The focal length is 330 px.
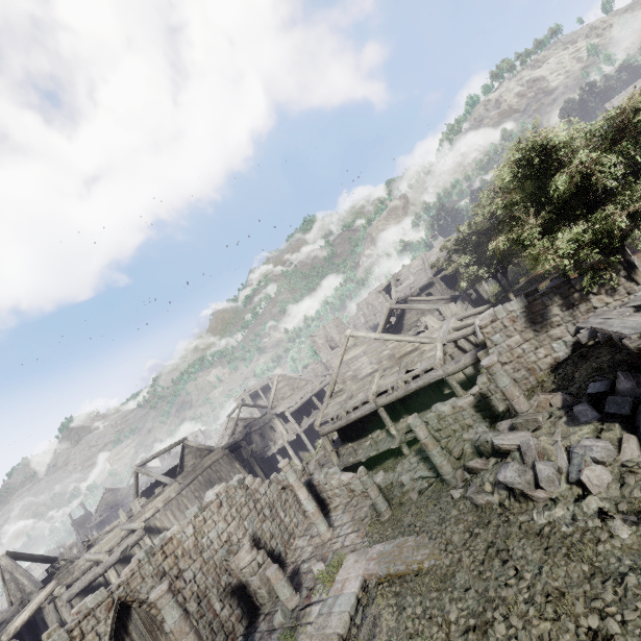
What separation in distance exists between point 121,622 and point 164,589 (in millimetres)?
3002

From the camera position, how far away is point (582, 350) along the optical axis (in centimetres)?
1208

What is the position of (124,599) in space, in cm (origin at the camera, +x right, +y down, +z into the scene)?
(-653, 933, 1094)

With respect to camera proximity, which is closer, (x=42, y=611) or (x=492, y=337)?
(x=492, y=337)

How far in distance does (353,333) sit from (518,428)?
36.9ft

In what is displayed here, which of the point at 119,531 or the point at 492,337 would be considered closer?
the point at 492,337

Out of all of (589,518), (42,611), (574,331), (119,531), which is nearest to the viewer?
(589,518)

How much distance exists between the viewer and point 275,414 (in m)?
36.3

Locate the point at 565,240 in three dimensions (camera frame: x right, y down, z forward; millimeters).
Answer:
(7431, -2419, 10257)

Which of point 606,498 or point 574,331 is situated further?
point 574,331

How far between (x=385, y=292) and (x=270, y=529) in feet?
104

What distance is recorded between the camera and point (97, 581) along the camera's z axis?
19.6 metres

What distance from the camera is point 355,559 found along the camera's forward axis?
12.2 m

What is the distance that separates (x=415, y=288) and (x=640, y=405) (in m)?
27.8

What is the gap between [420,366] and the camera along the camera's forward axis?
17.9 m

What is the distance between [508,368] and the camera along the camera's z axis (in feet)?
44.0

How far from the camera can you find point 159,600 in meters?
9.58

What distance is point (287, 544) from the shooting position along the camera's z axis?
16.5 m

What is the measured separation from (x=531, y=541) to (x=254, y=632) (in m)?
10.7

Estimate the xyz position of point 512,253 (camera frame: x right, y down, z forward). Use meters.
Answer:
(14.40, -4.97, 25.32)

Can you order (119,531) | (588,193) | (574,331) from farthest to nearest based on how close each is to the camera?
1. (119,531)
2. (588,193)
3. (574,331)

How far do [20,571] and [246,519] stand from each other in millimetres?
15972

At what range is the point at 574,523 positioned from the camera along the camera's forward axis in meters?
7.72
